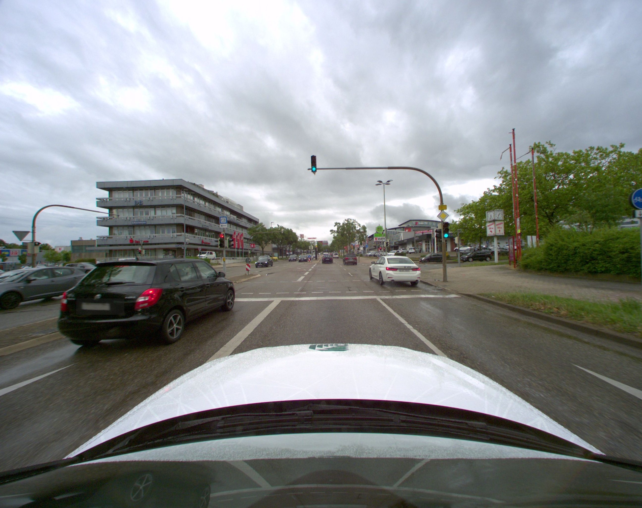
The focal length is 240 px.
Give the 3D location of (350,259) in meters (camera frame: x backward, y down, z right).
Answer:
(-31.44, 0.88, 3.24)

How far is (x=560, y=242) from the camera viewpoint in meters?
11.5

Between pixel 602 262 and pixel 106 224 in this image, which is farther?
pixel 106 224

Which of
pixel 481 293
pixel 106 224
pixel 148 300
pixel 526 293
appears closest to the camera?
pixel 148 300

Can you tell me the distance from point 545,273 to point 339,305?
39.7 feet

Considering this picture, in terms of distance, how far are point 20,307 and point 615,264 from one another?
876 inches

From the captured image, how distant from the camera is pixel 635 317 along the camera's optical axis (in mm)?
4433

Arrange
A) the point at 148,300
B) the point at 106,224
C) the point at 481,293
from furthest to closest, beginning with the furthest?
1. the point at 106,224
2. the point at 481,293
3. the point at 148,300

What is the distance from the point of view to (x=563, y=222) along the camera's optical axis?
12174mm

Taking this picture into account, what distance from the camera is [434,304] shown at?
22.8 feet

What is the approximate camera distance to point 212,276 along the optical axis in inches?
235

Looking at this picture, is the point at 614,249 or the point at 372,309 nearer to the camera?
the point at 372,309

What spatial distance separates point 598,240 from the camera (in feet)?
33.0

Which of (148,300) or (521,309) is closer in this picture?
(148,300)

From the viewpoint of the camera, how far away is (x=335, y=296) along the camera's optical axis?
8.42 metres

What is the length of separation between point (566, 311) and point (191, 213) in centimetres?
6178

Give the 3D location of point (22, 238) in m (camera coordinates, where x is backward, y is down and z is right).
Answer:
(-17.31, -1.00, -21.87)

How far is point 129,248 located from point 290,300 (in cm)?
5827

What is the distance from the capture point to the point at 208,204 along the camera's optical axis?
6233 centimetres

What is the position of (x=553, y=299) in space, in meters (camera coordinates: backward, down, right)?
(-6.13, 1.17, 5.82)

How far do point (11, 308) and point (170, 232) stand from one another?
4714 centimetres

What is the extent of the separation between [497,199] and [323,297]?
25.8 meters

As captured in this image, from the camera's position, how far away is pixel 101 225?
49266 millimetres
